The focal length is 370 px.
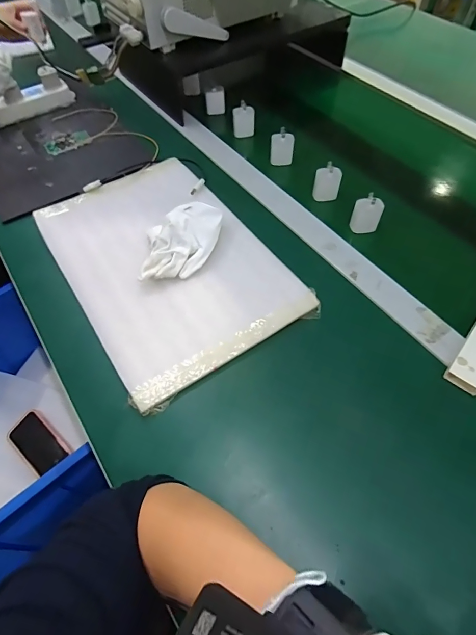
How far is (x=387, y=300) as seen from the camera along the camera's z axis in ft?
1.664

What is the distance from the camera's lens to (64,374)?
45.9 cm

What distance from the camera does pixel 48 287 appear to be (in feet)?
1.725

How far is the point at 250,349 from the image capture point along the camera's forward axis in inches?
18.80

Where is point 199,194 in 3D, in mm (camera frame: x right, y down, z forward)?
(-66, -209, 634)

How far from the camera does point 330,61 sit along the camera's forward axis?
88.2 centimetres

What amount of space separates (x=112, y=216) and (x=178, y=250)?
0.153 m

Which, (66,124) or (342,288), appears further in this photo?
(66,124)

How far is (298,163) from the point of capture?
75.1 cm

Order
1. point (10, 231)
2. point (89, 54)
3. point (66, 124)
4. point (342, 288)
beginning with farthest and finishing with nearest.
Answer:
1. point (89, 54)
2. point (66, 124)
3. point (10, 231)
4. point (342, 288)

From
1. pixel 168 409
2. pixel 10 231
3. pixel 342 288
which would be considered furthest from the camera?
pixel 10 231

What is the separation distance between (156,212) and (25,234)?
0.210m

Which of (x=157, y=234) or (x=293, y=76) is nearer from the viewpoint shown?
(x=157, y=234)

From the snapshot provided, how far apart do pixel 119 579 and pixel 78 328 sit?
1.051 feet

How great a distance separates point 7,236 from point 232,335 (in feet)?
1.331

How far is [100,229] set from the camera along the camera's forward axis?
1.922ft

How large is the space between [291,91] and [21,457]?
1.048m

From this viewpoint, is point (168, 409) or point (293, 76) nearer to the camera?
point (168, 409)

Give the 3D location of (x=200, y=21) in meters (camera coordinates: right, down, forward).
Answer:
(-0.070, -0.554, 0.696)

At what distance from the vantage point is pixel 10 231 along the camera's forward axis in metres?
0.603

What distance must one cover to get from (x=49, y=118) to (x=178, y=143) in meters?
0.309

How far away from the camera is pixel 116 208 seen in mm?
613

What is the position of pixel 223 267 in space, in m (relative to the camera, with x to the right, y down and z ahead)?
(-0.020, -0.071, 0.533)
